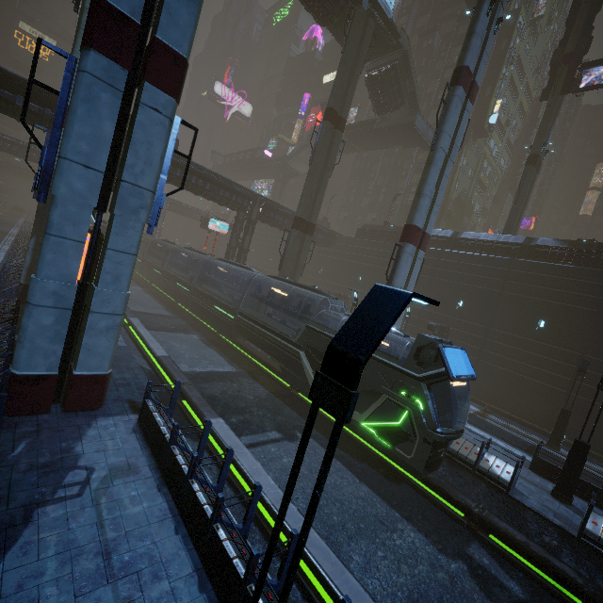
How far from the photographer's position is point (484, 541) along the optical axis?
9.82 meters

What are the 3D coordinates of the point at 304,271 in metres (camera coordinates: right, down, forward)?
(0.47, -4.23, 43.00)

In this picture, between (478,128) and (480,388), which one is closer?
(480,388)

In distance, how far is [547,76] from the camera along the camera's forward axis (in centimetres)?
5294

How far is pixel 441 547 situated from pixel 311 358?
846 centimetres

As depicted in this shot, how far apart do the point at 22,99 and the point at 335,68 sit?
199 feet

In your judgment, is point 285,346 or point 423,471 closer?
point 423,471

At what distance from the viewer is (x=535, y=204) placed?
59.3m

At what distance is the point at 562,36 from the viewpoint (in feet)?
172

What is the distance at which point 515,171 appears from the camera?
2023 inches

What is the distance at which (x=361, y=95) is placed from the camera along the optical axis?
199 ft

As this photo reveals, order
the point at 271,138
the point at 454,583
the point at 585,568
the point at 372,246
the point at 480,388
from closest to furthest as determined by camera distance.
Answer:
the point at 454,583, the point at 585,568, the point at 480,388, the point at 372,246, the point at 271,138

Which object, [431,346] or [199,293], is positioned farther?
[199,293]

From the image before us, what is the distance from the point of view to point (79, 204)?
746 centimetres

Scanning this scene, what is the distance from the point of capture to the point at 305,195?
2486cm

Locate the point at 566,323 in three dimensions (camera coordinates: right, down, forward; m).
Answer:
(19.30, 1.61, 21.94)

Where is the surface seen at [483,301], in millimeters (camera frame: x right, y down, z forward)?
(15741, 41, 26031)

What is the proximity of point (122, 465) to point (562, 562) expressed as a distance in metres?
12.7

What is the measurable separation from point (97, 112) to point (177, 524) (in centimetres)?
940

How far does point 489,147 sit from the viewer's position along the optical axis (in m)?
45.7

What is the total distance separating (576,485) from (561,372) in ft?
42.7

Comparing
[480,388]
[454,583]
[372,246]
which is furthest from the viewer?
[372,246]

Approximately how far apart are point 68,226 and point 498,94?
1989 inches
